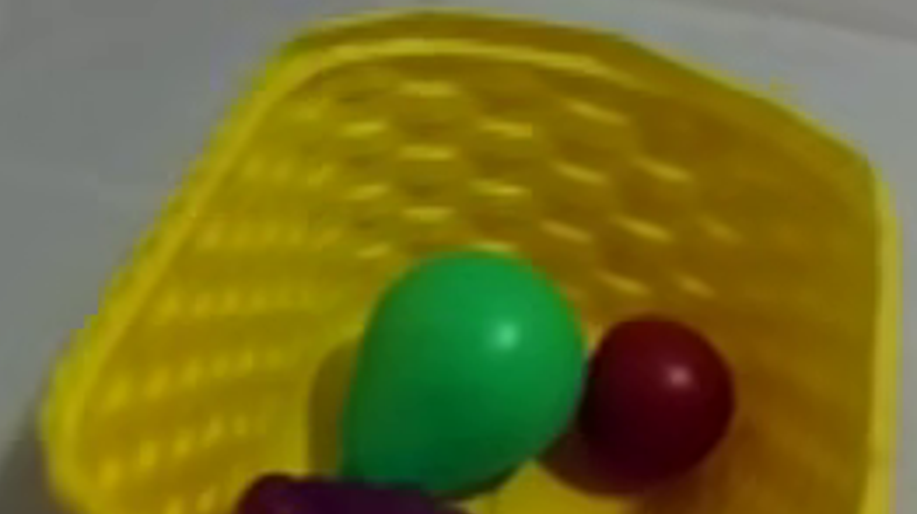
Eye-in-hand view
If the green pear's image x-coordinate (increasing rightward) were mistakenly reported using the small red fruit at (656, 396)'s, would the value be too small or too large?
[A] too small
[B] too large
[B] too large
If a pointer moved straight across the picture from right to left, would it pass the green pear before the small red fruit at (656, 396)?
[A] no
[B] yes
[A] no
